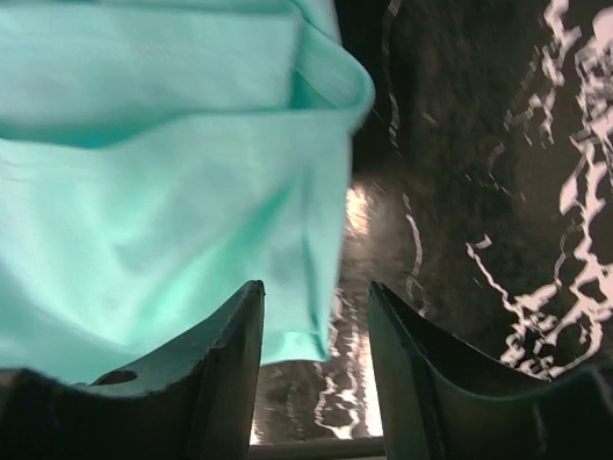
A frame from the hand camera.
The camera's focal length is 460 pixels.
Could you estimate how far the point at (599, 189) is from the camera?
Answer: The point at (599, 189) sits about 19.1 cm away.
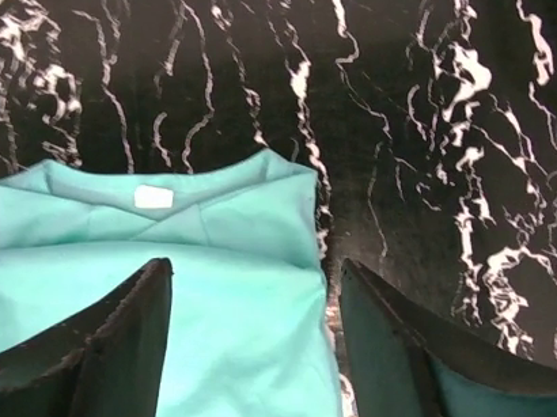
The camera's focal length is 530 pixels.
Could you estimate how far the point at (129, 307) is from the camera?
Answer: The point at (129, 307) sits about 10.5 cm away.
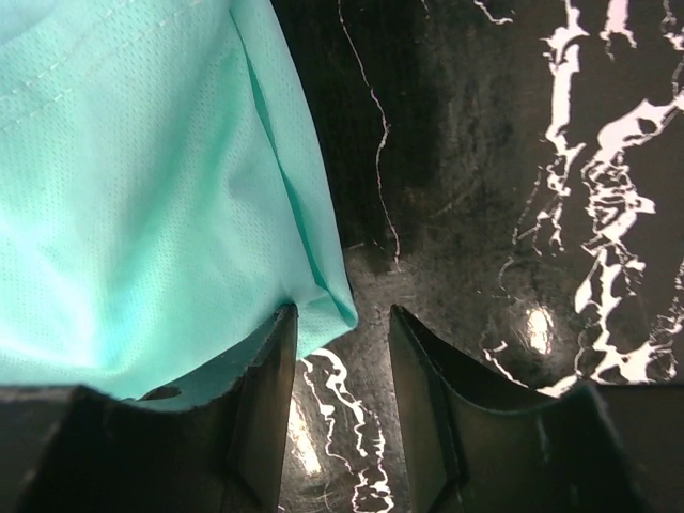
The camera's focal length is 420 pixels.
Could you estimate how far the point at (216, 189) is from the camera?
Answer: The point at (216, 189) sits about 12.1 cm away.
